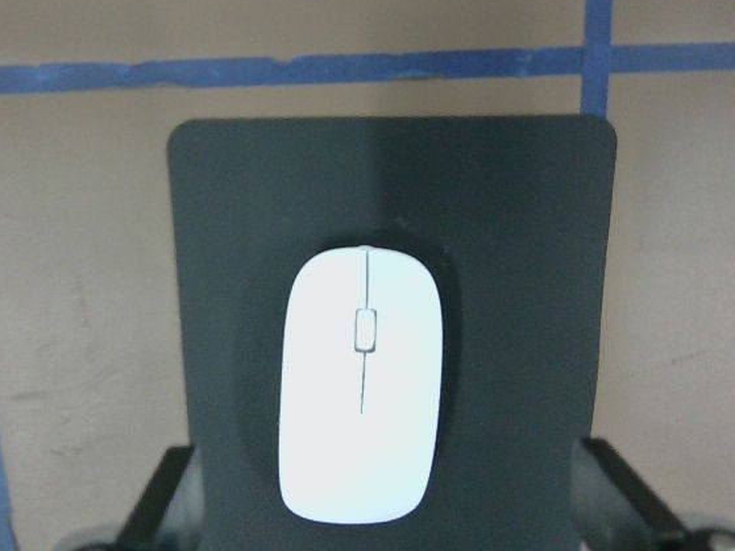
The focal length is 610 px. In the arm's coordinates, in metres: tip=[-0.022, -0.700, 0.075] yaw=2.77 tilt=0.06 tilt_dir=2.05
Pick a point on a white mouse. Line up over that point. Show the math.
White mouse: at (362, 353)
Spot straight below the gripper: (363, 372)
Gap right in the image ~ 0.000 m
Gap up in the image ~ 0.006 m
Image right, in the arm's axes = (cos(yaw), sin(yaw)) = (cos(2.77), sin(2.77)) = (-0.932, 0.363)
Image up, in the arm's axes = (-sin(yaw), cos(yaw)) = (-0.363, -0.932)
Move = gap right * image right + gap up * image up = 0.000 * (-0.932, 0.363) + 0.006 * (-0.363, -0.932) = (-0.002, -0.006) m
Target = tip + move = (-0.022, -0.700) + (-0.002, -0.006) = (-0.024, -0.706) m
Length of the move = sqrt((-0.002)**2 + (-0.006)**2) = 0.006 m
Lined up before moving (within 0.02 m)? 0.006 < 0.02, so yes
